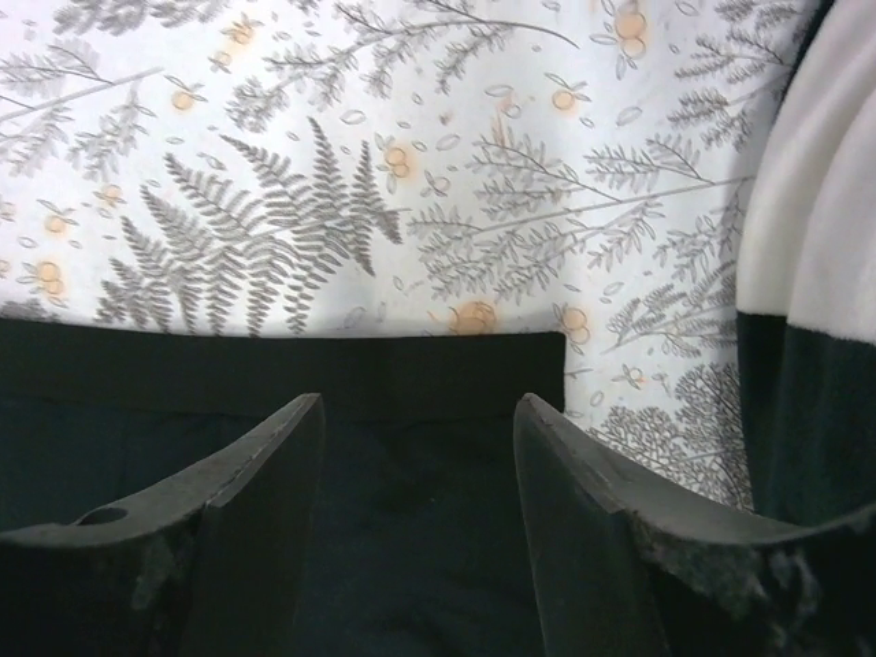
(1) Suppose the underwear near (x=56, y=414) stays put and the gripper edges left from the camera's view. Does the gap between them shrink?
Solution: Yes.
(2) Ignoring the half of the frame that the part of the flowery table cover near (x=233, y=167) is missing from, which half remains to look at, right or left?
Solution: Left.
